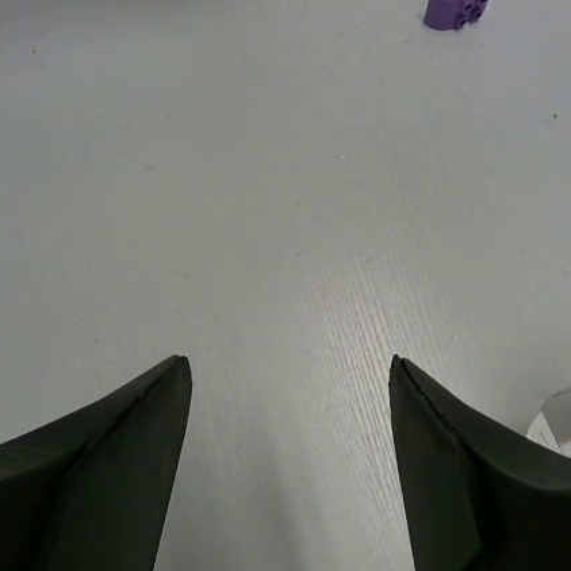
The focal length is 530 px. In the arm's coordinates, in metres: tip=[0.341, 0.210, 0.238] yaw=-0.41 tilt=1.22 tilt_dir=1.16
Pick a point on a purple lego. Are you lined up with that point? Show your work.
Purple lego: at (456, 4)
Spot straight below the gripper: (294, 441)
Gap right in the picture ~ 0.126 m
Gap up in the picture ~ 0.348 m
Picture right, in the arm's axes = (cos(yaw), sin(yaw)) = (cos(-0.41), sin(-0.41)) = (0.917, -0.399)
Picture up, in the arm's axes = (-sin(yaw), cos(yaw)) = (0.399, 0.917)
Move = gap right * picture right + gap up * picture up = 0.126 * (0.917, -0.399) + 0.348 * (0.399, 0.917) = (0.254, 0.269) m
New position = tip + move = (0.341, 0.210) + (0.254, 0.269) = (0.595, 0.479) m
Length of the move = sqrt(0.254**2 + 0.269**2) = 0.370 m
Lined up (within 0.02 m)? 0.370 >= 0.02, so no
